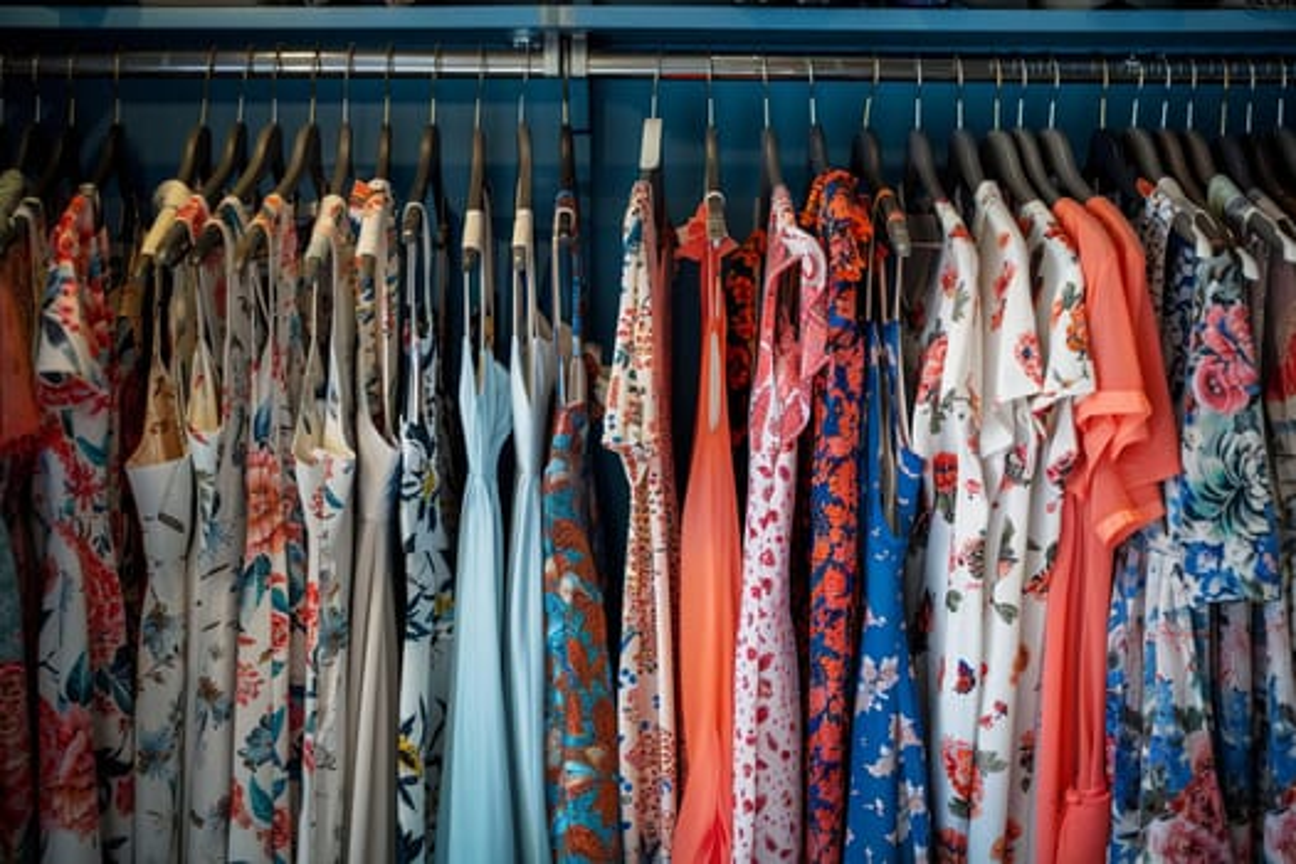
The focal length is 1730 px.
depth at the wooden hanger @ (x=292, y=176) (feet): 6.7
